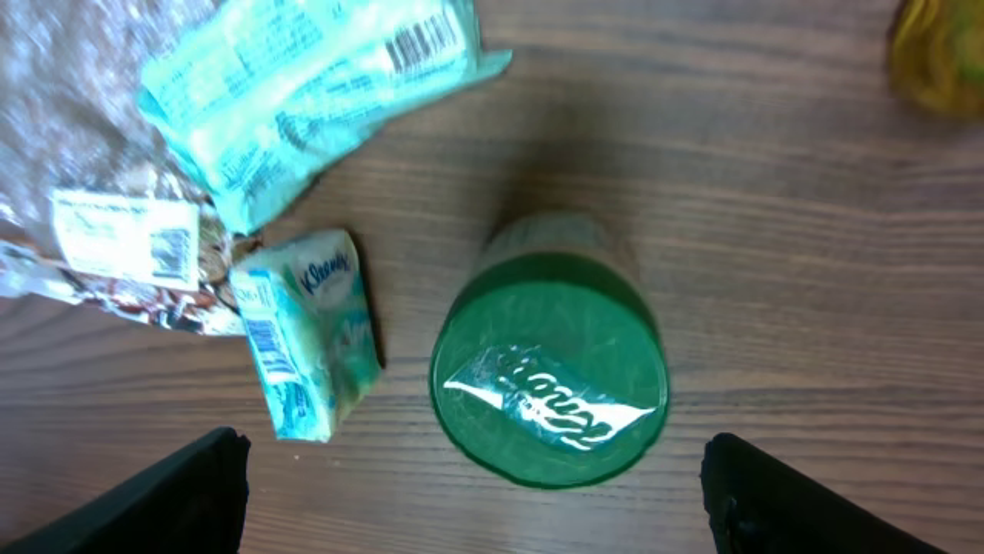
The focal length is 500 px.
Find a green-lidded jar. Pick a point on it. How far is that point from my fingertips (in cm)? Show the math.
Where the fingertips would meet: pixel (486, 458), depth: about 9.5 cm
Green-lidded jar: pixel (551, 383), depth: about 12.6 cm
Ahead = object depth - fingertip depth = 12.6 - 9.5 = 3.1 cm
Right of the fingertips: about 1.6 cm
Down from the fingertips: about -0.7 cm
Total distance = sqrt(ahead^2 + right^2 + down^2) = sqrt(3.1^2 + 1.6^2 + (-0.7)^2) = 3.6 cm
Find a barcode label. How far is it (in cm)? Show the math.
Pixel: (428, 39)
Edges: (390, 57), (455, 29)
Size in the image = sqrt((455 - 390)^2 + (57 - 29)^2) = 71 px
True size: about 2.4 cm
Distance from the camera = focal length * true size / size in the image = 500 * 2.4 / 71 = 16.9 cm
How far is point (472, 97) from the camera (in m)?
0.192
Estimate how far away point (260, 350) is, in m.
0.184
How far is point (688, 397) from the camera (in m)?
0.220
